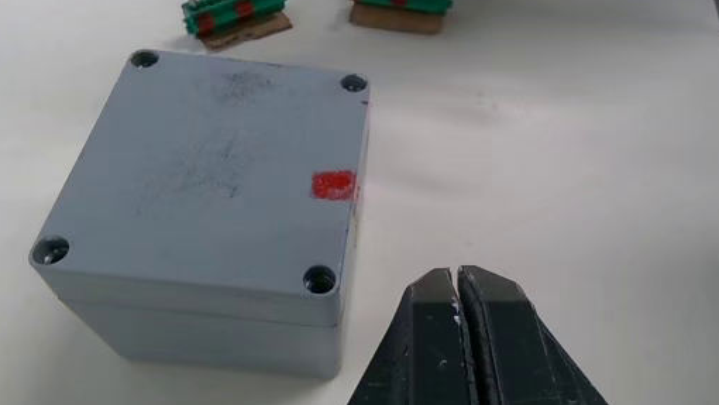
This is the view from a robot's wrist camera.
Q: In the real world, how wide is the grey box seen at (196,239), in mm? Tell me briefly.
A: The breadth of the grey box seen at (196,239) is about 70 millimetres.
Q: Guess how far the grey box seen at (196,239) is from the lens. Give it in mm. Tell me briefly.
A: The z-distance from the camera to the grey box seen at (196,239) is 129 millimetres.
